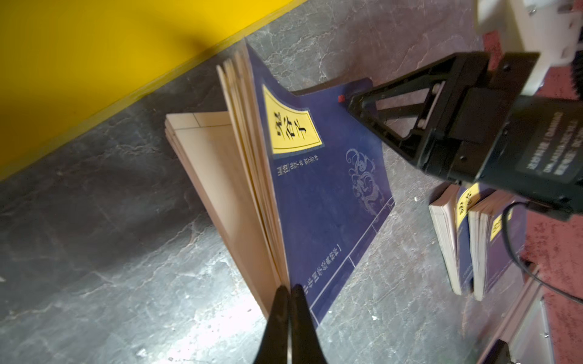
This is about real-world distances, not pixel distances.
(1) How far is it from pixel (317, 124) over to pixel (91, 81)?
Solution: 14.6 centimeters.
(2) From the camera, how far is pixel (324, 114)?
Solution: 18.2 centimeters.
(3) Give me the range from the camera to pixel (299, 294).
Solution: 8.6 centimeters.
(4) Tell me the distance from the camera to pixel (333, 95).
Solution: 19.3 centimeters.
(5) Does pixel (317, 124) or pixel (91, 81) sit farther from the camera?
Solution: Pixel (317, 124).
(6) Between pixel (56, 128) and pixel (314, 99), which is further from where the shot was taken?
Solution: Pixel (314, 99).
